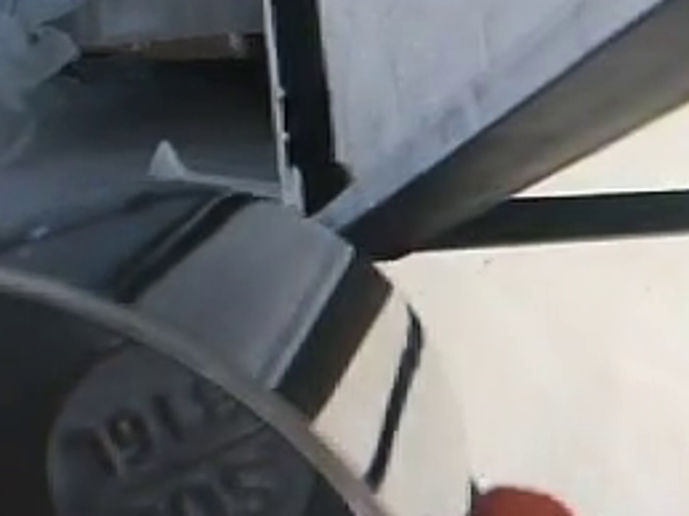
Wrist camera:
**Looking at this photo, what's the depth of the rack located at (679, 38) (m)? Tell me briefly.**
About 0.132 m from the camera.

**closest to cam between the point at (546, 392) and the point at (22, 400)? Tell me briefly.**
The point at (22, 400) is closer.

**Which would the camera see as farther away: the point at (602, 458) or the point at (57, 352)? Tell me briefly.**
It would be the point at (602, 458).

